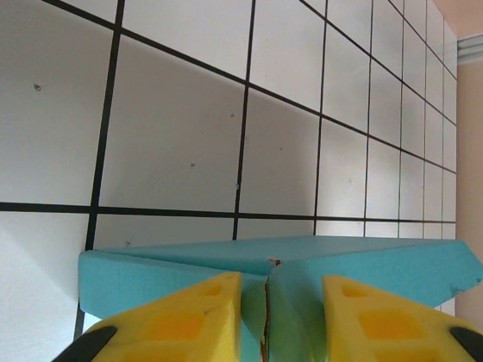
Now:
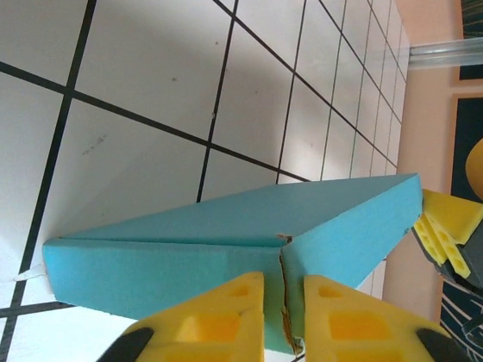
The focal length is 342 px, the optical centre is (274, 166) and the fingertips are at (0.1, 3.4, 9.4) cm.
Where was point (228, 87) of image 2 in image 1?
[249, 154]
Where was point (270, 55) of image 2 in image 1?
[291, 107]
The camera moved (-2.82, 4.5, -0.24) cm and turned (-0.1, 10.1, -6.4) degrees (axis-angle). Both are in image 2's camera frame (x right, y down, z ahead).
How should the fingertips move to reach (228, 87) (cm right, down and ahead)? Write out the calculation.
Match in image 1: (249, 154)
Lens distortion: small
Without the rotation = (249, 154) rotated by (0.1, -10.1, 6.4) degrees = (189, 147)
Parallax in y = 147 - 87 = 60 px
Pixels from centre = 147 - 166 = -19 px
Depth = (focal length · move down - pixels from centre · move ahead) / parallax = (342 · 4.5 - (-19) · (-0.24)) / 60 = (1539 - 4.56) / 60 = 1534.44 / 60 = 25.6 cm
Right of the camera = (x - centre x) · depth / focal length = (228 - 274) · 25.6 / 342 = -3.4 cm
Down from the camera = (y - centre y) · depth / focal length = (87 - 166) · 25.6 / 342 = -5.9 cm
Offset = (right, down, depth) - fingertips = (-3.4, -5.9, 25.6) - (0.1, 3.4, 9.4) = (-3.5, -9.3, 16.2) cm
If I closed now, would that point be between the fingertips? no
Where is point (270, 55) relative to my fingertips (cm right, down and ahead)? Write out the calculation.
Match in image 1: (291, 107)
Lens distortion: small
Without the rotation = (291, 107) rotated by (0.1, -10.1, 6.4) degrees = (237, 105)
Parallax in y = 105 - 55 = 50 px
Pixels from centre = 105 - 166 = -61 px
Depth = (focal length · move down - pixels from centre · move ahead) / parallax = (342 · 4.5 - (-61) · (-0.24)) / 50 = (1539 - 14.64) / 50 = 1524.36 / 50 = 30.5 cm
Right of the camera = (x - centre x) · depth / focal length = (270 - 274) · 30.5 / 342 = -0.4 cm
Down from the camera = (y - centre y) · depth / focal length = (55 - 166) · 30.5 / 342 = -9.9 cm
Offset = (right, down, depth) - fingertips = (-0.4, -9.9, 30.5) - (0.1, 3.4, 9.4) = (-0.5, -13.3, 21.1) cm
If I closed now, would that point be between the fingertips? no
